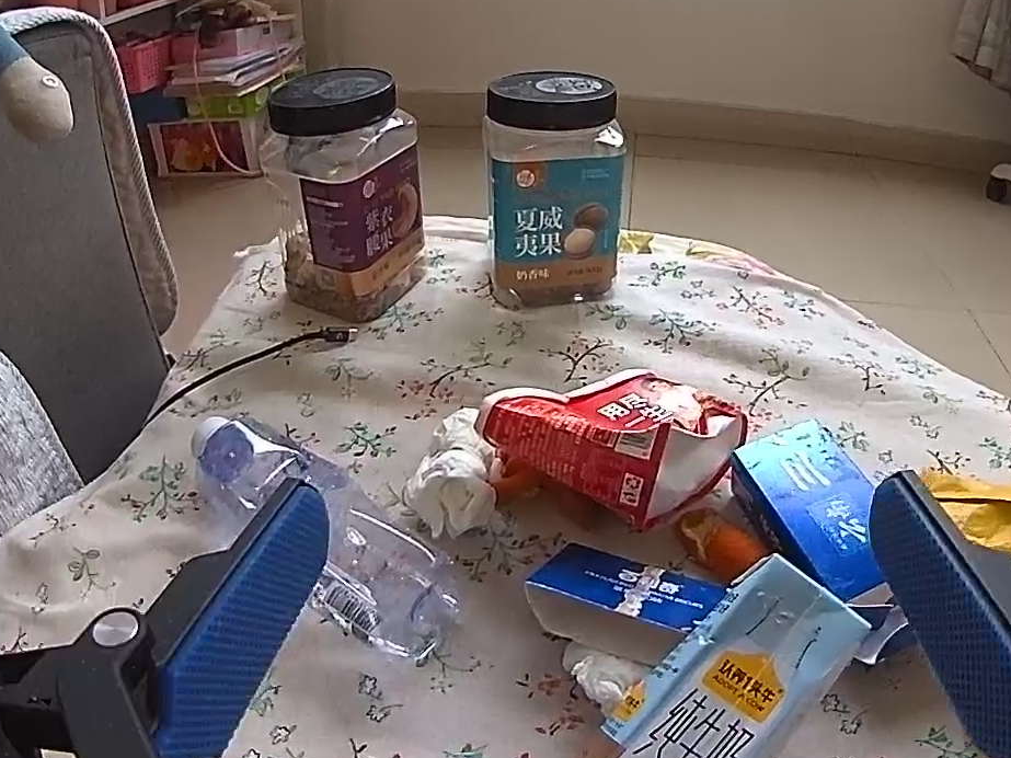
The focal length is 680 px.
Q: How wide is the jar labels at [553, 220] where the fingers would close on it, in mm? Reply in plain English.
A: The span of the jar labels at [553, 220] from edge to edge is 90 mm.
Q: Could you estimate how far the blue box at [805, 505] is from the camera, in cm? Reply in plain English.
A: The blue box at [805, 505] sits 29.6 cm from the camera.
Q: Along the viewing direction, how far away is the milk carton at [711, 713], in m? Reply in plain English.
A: In this image, the depth of the milk carton at [711, 713] is roughly 0.195 m.
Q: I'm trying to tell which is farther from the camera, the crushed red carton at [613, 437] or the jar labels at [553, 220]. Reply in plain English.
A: In this photo, of the crushed red carton at [613, 437] and the jar labels at [553, 220], the more distant one is the jar labels.
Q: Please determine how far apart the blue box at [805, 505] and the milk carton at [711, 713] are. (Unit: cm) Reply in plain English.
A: In the real scene, the blue box at [805, 505] and the milk carton at [711, 713] are separated by 12.5 cm, point to point.
